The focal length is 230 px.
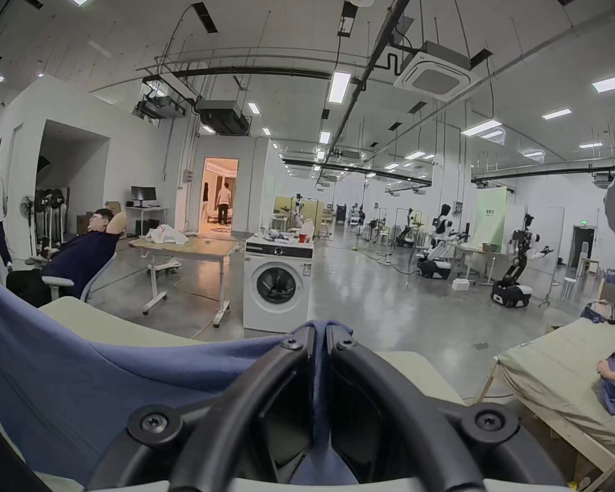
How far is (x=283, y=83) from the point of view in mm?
6373

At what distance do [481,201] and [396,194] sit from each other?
356.8cm

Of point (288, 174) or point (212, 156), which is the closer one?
point (212, 156)

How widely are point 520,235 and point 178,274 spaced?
5478mm

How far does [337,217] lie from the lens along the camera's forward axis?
808.3cm

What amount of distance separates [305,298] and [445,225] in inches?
142.23

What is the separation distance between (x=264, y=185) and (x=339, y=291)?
4.590 meters

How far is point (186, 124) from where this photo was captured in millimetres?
5536

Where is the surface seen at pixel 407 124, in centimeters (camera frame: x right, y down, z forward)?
(384.8, -475.2, 761.4)

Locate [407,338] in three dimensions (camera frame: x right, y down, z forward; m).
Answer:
(1.005, 0.972, 2.115)

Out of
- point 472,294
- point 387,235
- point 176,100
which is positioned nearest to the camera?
point 472,294

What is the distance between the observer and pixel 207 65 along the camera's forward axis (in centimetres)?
490.9

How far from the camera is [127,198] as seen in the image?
4719mm

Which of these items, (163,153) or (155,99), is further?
(163,153)

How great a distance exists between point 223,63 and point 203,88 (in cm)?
92.9

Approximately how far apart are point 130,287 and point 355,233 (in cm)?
670.7

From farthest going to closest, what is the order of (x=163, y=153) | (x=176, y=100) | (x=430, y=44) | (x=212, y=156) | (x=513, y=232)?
(x=212, y=156) → (x=163, y=153) → (x=176, y=100) → (x=513, y=232) → (x=430, y=44)

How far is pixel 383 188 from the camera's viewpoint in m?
7.709

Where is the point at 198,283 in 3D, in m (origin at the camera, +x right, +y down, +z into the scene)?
(-1.533, 0.541, 3.036)

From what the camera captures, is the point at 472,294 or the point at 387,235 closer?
the point at 472,294

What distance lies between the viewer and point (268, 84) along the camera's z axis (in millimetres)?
6483

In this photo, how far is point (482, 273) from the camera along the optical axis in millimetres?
4486

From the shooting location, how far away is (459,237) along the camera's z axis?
4.157 metres
